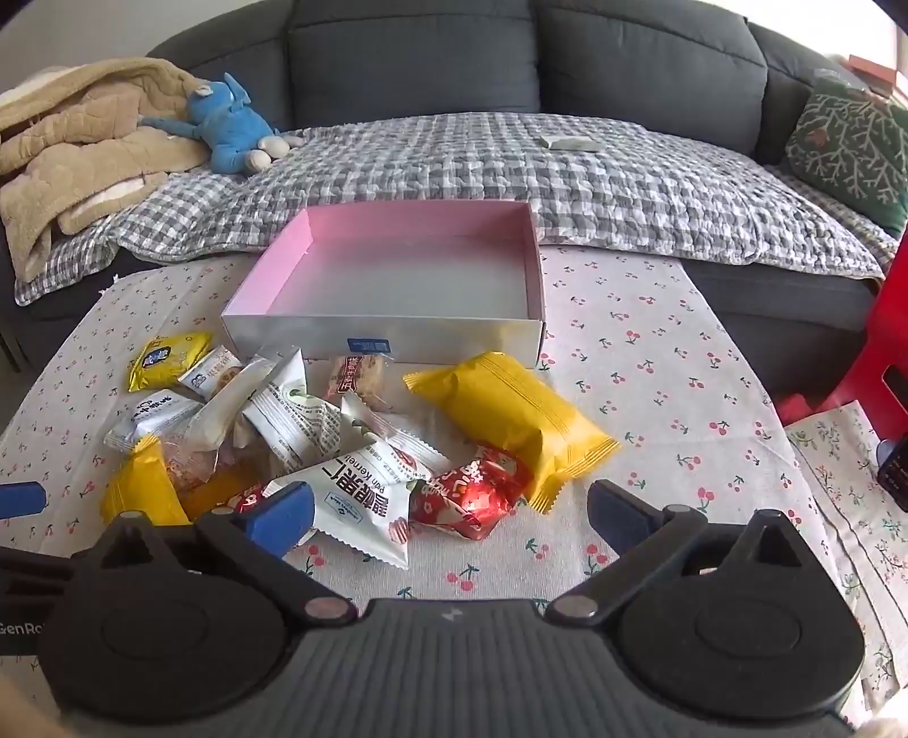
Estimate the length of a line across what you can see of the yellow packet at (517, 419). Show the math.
Physical size: about 9.3 cm
Edge pixels: (460, 364), (577, 477)
Apparent size = sqrt((577 - 460)^2 + (477 - 364)^2) = 163 px
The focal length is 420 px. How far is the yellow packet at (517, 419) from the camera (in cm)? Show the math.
Depth = focal length * physical size / apparent size = 420 * 9.3 / 163 = 24.0 cm
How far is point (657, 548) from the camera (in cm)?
7.1
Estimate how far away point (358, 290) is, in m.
0.376
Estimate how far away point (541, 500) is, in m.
0.214
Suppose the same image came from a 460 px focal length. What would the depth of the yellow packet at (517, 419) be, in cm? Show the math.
Depth = focal length * physical size / apparent size = 460 * 9.3 / 163 = 26.2 cm
